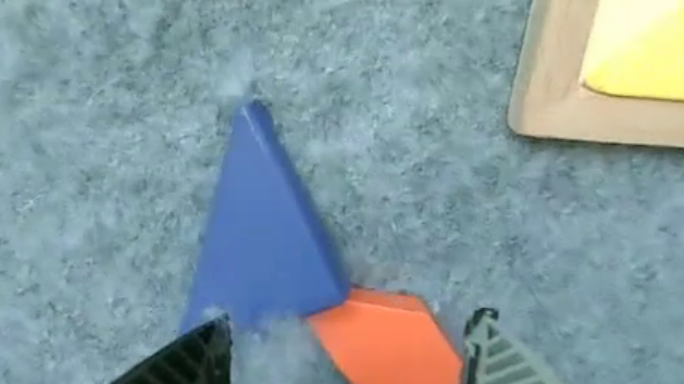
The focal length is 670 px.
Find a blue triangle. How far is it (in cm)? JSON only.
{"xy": [269, 262], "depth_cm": 14.8}
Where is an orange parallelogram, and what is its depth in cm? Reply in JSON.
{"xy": [383, 339], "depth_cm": 15.8}
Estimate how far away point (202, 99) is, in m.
0.14
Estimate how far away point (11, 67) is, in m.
0.14
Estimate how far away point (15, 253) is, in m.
0.16
